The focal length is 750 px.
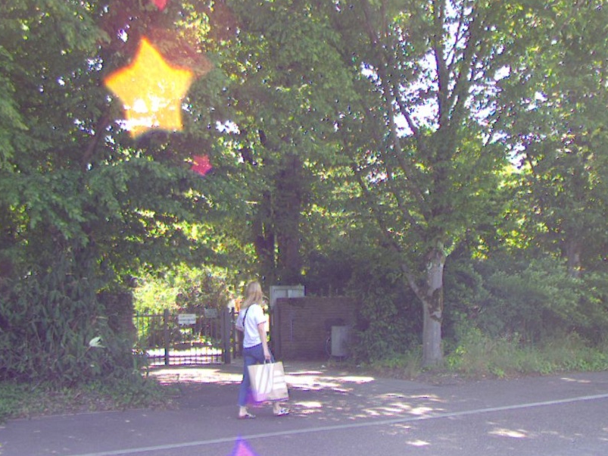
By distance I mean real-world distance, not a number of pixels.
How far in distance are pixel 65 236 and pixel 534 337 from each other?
31.5ft

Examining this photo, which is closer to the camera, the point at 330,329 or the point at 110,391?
the point at 110,391

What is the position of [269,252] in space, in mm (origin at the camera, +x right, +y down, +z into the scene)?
(-1106, 739, 22974)

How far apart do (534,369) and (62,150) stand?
8631 millimetres

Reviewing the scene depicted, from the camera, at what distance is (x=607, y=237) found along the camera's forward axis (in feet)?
55.2

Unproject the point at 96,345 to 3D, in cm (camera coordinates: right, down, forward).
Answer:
(-289, 156, 1006)

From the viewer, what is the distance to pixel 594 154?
15168 mm

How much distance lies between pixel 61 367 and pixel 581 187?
1146 centimetres

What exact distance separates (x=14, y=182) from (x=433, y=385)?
6.62 metres

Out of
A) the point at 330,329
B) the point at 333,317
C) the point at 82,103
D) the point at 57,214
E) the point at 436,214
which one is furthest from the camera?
the point at 333,317

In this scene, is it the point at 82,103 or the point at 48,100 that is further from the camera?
the point at 48,100

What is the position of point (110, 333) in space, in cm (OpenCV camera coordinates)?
(-281, 146, 1049)

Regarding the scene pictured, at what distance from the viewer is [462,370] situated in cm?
1277

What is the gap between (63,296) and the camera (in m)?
9.51

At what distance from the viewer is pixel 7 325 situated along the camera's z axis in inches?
404

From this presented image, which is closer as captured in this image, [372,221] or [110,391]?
[110,391]

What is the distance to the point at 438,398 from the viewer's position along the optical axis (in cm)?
1007

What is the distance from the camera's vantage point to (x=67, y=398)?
28.8 feet

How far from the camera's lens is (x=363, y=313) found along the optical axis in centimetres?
1532

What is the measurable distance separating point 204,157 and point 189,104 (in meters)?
2.27

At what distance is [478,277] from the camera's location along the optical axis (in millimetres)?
15991

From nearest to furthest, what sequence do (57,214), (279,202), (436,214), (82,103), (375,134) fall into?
(57,214)
(82,103)
(436,214)
(375,134)
(279,202)

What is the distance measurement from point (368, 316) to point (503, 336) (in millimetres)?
2568
